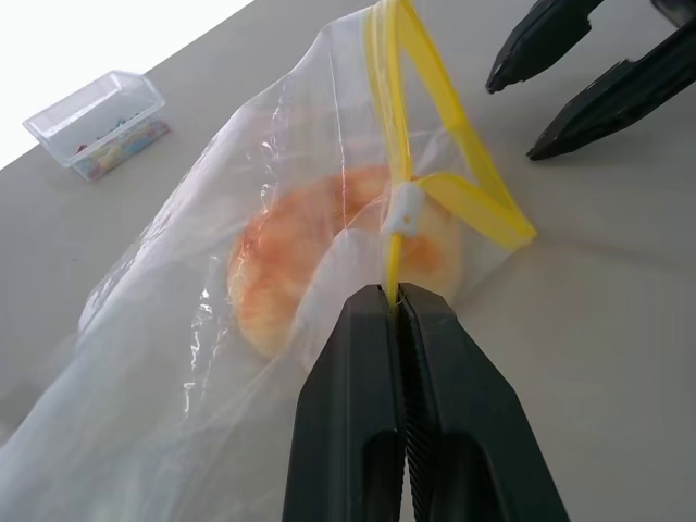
Question: Which one is closer to the lens, the point at x=178, y=125 or the point at x=554, y=154, in this image?
Answer: the point at x=554, y=154

Question: Which one is closer to the lens, the point at x=420, y=260 or the point at x=477, y=350, in this image?
Answer: the point at x=477, y=350

Question: Which one is closer to the lens, the point at x=599, y=127 or the point at x=139, y=76, in this image?
Answer: the point at x=599, y=127

